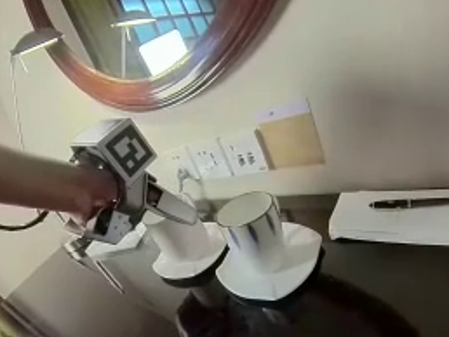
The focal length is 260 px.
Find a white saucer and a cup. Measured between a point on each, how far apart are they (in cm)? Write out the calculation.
White saucer: at (239, 277), depth ≈ 36.4 cm
Cup: at (251, 224), depth ≈ 29.4 cm
Offset in the image plane ≈ 8.0 cm
Depth offset = 36.4 − 29.4 = 7.0 cm
Distance = √(offset in the image plane² + depth offset²) = √(8.0² + 7.0²) = 10.6 cm
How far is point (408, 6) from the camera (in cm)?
23.3
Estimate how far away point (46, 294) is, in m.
0.587
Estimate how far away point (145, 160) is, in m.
0.335
